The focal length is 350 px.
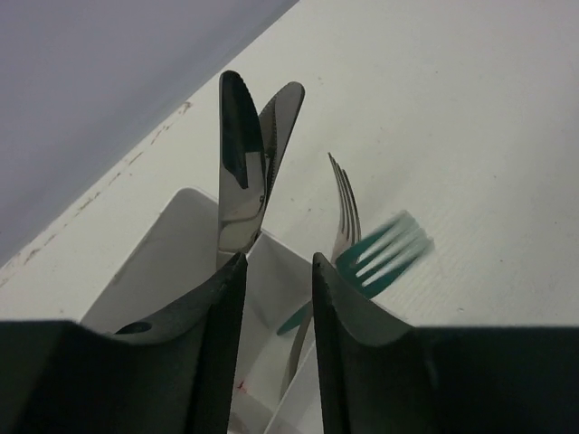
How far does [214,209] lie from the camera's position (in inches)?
7.72

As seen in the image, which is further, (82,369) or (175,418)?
(175,418)

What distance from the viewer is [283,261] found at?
0.690ft

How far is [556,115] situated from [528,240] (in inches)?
5.21

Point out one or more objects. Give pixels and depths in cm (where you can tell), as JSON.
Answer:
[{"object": "silver fork", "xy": [344, 203], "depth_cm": 32.1}, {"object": "blurred teal fork", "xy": [389, 249]}]

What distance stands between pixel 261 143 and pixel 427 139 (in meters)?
0.24

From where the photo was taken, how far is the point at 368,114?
36.0 centimetres

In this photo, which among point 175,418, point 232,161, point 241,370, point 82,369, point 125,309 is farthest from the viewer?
point 241,370

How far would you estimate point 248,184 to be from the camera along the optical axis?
16.1 cm

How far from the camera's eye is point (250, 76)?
41.8 centimetres

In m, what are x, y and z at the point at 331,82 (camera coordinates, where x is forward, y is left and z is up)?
(0.388, -0.040, 0.151)

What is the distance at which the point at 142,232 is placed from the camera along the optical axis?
349 mm

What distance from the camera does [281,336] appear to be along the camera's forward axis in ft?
0.90

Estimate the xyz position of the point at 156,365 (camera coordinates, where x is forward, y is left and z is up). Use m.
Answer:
(0.052, 0.021, -0.022)

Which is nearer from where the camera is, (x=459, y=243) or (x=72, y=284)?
(x=459, y=243)

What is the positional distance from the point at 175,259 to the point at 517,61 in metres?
0.38

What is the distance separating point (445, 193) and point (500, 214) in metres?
0.05

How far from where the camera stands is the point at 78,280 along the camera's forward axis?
0.34 m
